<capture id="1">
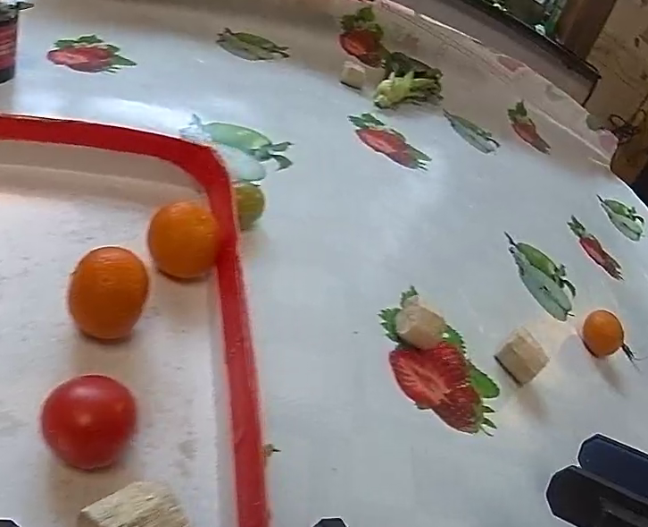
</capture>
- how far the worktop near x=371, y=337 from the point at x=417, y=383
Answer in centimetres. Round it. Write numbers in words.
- Three centimetres.
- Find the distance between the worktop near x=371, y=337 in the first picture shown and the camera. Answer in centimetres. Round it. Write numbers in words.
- Twenty-eight centimetres.
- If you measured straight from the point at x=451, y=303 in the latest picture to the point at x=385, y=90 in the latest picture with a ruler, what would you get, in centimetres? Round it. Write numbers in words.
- Twenty-nine centimetres.
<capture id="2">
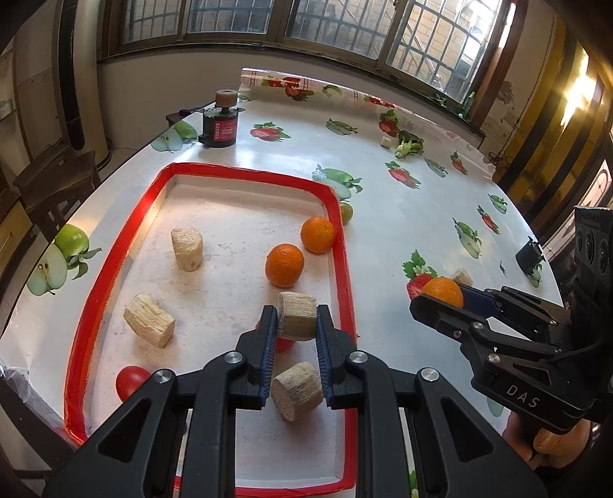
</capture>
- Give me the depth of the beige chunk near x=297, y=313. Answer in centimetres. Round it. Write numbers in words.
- Eleven centimetres.
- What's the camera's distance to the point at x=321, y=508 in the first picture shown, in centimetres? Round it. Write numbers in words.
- Twenty centimetres.
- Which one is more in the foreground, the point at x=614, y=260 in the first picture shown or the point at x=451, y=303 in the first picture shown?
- The point at x=451, y=303 in the first picture shown.
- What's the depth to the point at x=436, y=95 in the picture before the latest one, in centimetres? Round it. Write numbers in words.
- Sixty-six centimetres.
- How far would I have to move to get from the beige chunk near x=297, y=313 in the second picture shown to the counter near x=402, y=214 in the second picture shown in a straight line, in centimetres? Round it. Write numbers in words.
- Twenty-eight centimetres.
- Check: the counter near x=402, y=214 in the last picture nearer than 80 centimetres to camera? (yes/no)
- Yes.
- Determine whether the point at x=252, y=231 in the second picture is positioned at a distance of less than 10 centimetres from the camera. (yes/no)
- No.
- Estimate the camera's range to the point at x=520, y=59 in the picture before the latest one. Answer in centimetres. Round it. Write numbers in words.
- One hundred forty-two centimetres.
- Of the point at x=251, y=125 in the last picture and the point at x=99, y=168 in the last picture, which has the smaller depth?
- The point at x=251, y=125 in the last picture.
